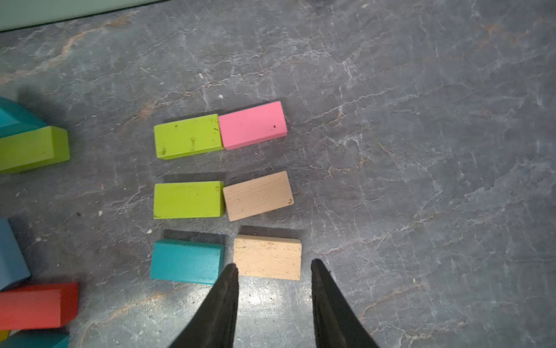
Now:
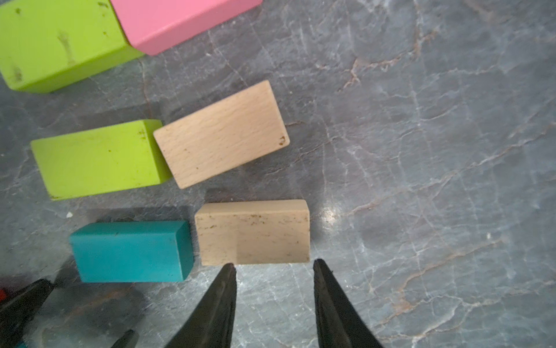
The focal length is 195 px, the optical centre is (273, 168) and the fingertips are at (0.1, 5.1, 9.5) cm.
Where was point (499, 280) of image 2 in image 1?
[427, 317]
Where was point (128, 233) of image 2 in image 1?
[191, 245]
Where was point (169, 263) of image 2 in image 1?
[210, 271]
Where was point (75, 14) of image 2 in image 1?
[202, 131]
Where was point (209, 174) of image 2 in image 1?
[248, 214]
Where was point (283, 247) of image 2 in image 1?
[284, 267]
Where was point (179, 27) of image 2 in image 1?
[247, 142]
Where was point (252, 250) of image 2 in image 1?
[265, 266]
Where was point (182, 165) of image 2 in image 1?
[234, 207]
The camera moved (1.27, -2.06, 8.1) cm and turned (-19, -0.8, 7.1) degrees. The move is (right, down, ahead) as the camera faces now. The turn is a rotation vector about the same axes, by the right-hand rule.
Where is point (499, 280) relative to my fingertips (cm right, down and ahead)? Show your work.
In image 1: (427, 317)
Lens distortion: small
Without the rotation = (427, 317) rotated by (19, 0.8, -7.1) degrees = (419, 218)
Shift in x = 419 - 499 = -80 px
Pixels from centre = 419 - 273 = 146 px
Depth = (focal length · move right - pixels from centre · move ahead) / shift = (195 · 1.27 - 146 · 8.1) / (-80) = (247.65 - 1182.6) / (-80) = -934.95 / (-80) = 11.7 cm
Right of the camera ≈ 13.6 cm
Down from the camera ≈ 6.3 cm
Offset = (right, down, depth) - fingertips = (13.6, 6.3, 11.7) - (0.1, 5.1, 9.5) = (13.5, 1.2, 2.2) cm
Between the fingers? no
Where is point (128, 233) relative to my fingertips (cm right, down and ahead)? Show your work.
In image 1: (191, 245)
Lens distortion: small
Without the rotation = (191, 245) rotated by (19, 0.8, -7.1) degrees = (206, 185)
Shift in x = 206 - 128 = 78 px
Pixels from centre = 206 - 273 = -67 px
Depth = (focal length · move right - pixels from centre · move ahead) / shift = (195 · 1.27 - (-67) · 8.1) / 78 = (247.65 - (-542.7)) / 78 = 790.35 / 78 = 10.1 cm
Right of the camera ≈ -7.5 cm
Down from the camera ≈ 3.1 cm
Offset = (right, down, depth) - fingertips = (-7.5, 3.1, 10.1) - (0.1, 5.1, 9.5) = (-7.6, -2.0, 0.6) cm
Between the fingers? no
